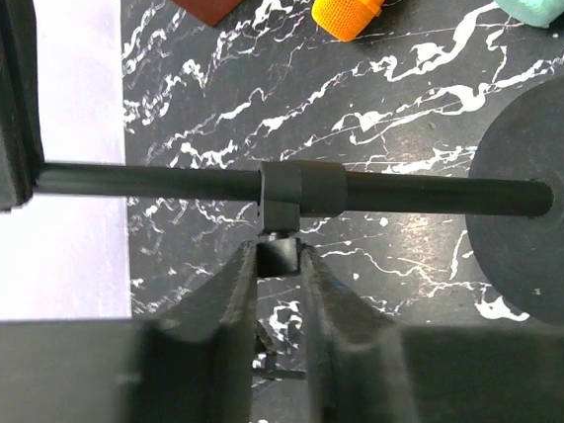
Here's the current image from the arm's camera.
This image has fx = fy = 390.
**Depth-wise, which is further back, the spot at <131, 406> or the spot at <210, 152>? Reply in plain English.**
The spot at <210, 152> is further away.

**how far away is the spot near <278, 246> from the camera in this shot
Reply in plain English.**
Approximately 13.7 cm.

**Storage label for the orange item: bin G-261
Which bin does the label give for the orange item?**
Bin G-261

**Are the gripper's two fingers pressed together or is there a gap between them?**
There is a gap

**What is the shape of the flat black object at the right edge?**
It is a round disc, partly cut off by the edge of the photo.

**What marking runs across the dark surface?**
White marble-like veins

**For the log: distance between the spot at <171, 90> and the spot near <278, 246>? Reply in plain English.**
I'd say 45.8 cm.

**In this photo, does the spot at <71, 59> lie less than 120 cm from the point the shot was taken from?**
yep

